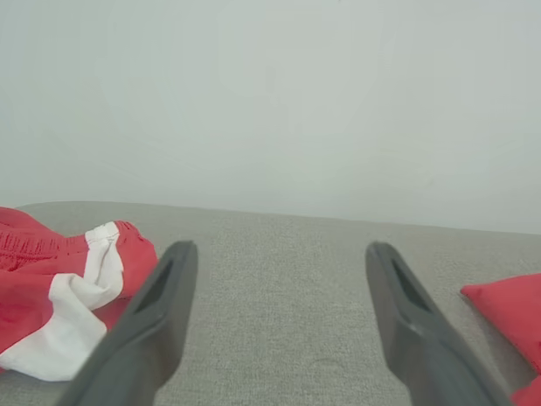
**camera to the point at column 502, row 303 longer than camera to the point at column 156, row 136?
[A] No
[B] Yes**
[A]

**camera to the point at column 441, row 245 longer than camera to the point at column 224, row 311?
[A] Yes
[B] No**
[A]

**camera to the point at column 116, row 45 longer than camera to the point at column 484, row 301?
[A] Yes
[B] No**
[A]

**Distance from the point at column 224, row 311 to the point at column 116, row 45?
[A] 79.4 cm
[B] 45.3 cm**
[B]

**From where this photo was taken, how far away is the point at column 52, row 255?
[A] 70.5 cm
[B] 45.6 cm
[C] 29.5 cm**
[C]

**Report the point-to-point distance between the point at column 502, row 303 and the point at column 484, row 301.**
1.5 cm

